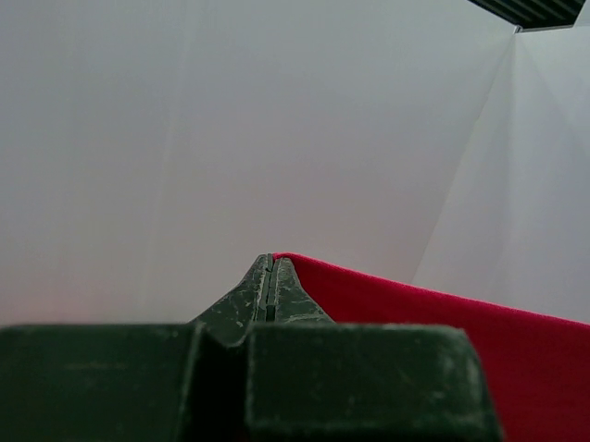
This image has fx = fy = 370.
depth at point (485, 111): 1036 mm.
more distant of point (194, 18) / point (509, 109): Point (509, 109).
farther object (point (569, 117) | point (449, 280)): Point (449, 280).
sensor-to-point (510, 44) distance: 991 mm.
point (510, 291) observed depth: 911 mm.
